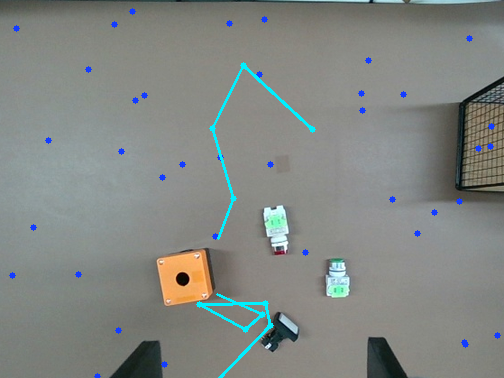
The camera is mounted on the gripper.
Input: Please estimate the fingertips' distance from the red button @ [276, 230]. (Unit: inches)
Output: Around 16.9 inches.
